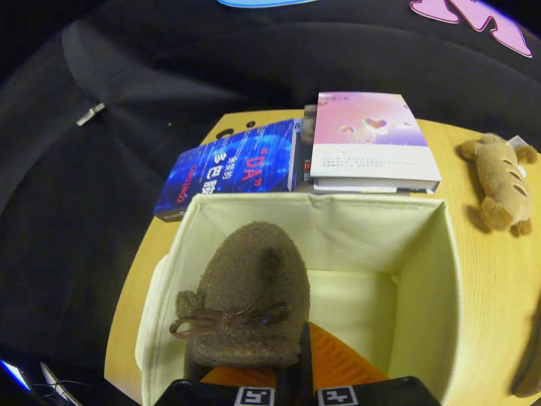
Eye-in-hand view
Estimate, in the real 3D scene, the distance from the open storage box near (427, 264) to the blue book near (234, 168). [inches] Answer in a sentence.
I'd say 12.2 inches.
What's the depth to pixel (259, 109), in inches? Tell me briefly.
25.7 inches or so.
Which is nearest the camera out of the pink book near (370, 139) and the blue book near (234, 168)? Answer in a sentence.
That would be the pink book.
